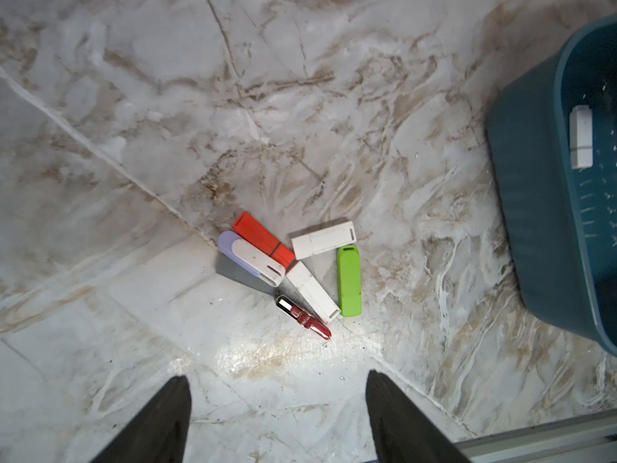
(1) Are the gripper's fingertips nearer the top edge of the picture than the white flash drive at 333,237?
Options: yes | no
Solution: no
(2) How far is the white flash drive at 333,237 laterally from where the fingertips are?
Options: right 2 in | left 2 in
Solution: right 2 in
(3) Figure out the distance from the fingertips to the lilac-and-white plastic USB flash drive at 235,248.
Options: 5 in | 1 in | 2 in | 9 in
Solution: 5 in
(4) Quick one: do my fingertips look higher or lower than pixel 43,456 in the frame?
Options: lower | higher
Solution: higher
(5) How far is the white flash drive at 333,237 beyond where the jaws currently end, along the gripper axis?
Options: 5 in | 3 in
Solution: 5 in
